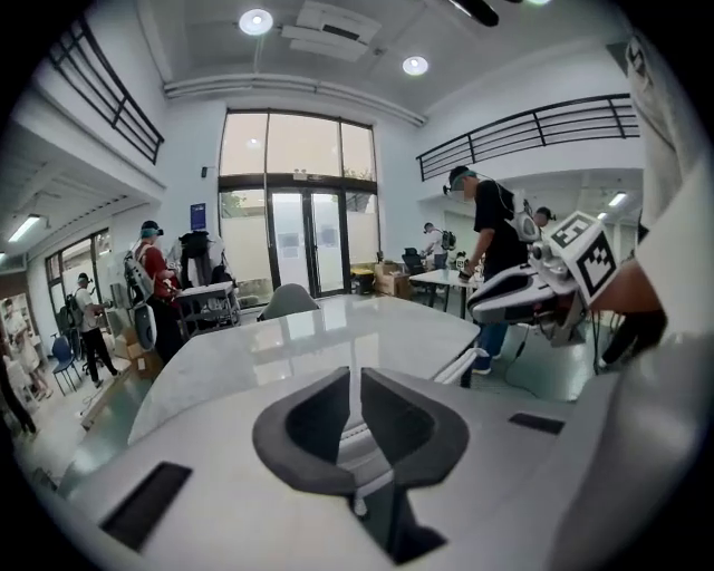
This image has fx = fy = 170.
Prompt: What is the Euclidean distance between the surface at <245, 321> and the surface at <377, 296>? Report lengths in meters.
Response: The distance from the surface at <245, 321> to the surface at <377, 296> is 2.77 metres.

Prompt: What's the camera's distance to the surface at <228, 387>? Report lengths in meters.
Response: The z-distance from the camera to the surface at <228, 387> is 0.36 metres.

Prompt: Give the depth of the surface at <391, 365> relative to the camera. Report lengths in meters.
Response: The distance from the camera to the surface at <391, 365> is 0.46 metres.

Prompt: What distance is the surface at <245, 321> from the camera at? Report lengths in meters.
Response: Seen from the camera, the surface at <245, 321> lies at a depth of 2.75 metres.

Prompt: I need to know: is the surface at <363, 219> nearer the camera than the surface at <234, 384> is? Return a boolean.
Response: False

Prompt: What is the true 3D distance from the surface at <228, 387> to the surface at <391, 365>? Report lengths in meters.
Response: The surface at <391, 365> lies at a distance from the surface at <228, 387> of about 0.48 metres.

